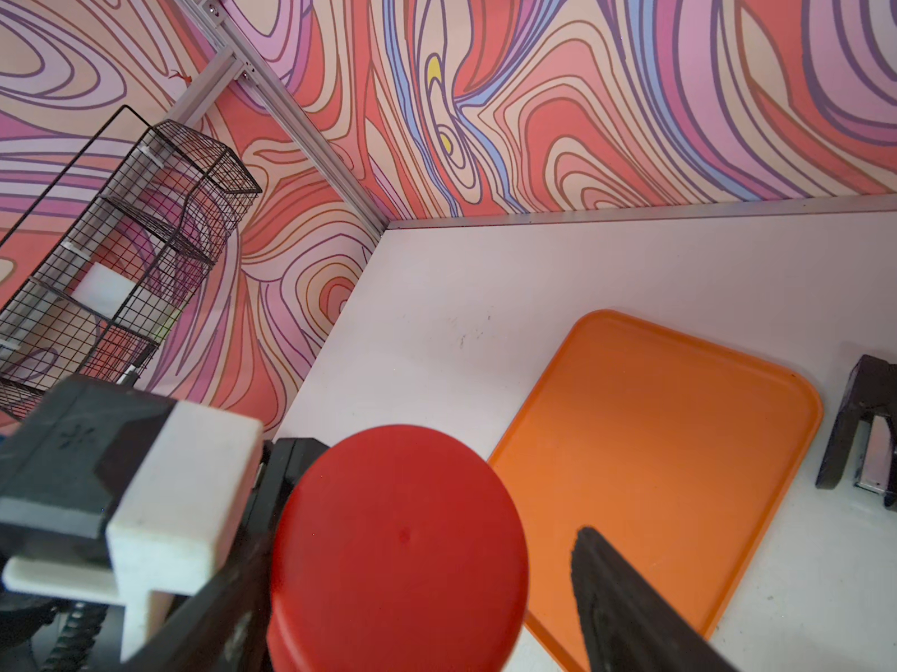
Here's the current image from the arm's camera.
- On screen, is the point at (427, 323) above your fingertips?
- Yes.
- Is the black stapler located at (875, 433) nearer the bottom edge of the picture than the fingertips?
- No.
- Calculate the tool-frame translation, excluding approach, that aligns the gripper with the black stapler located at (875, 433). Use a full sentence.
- Move the gripper 328 millimeters to the right and 96 millimeters down.
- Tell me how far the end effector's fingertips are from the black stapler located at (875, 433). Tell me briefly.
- My estimate: 376 millimeters.
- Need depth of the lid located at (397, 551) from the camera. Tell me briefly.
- Approximately 85 millimeters.
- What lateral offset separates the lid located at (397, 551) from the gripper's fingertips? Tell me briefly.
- Looks like 8 millimeters to the left.
